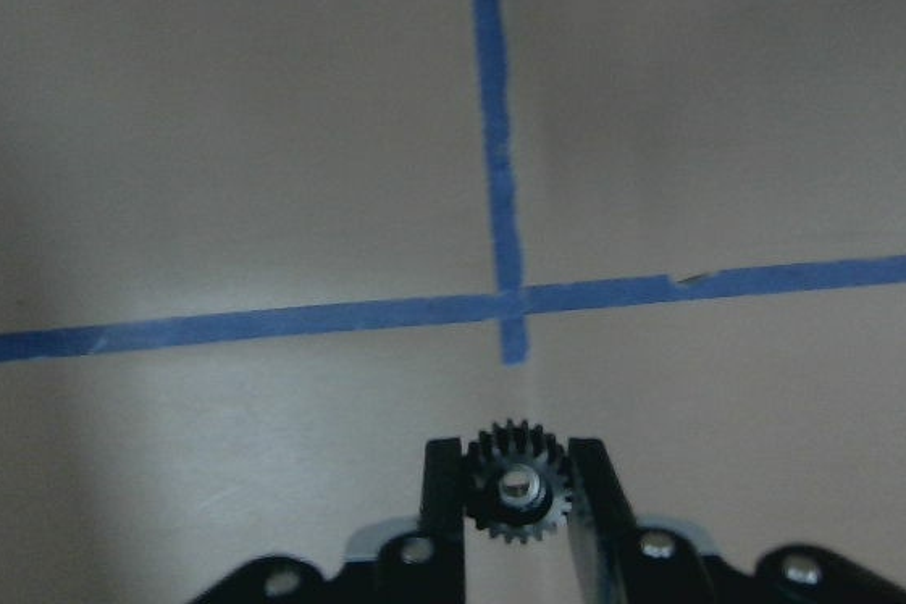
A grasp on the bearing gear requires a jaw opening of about 19 millimeters.
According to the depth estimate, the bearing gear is 145 millimeters from the camera.
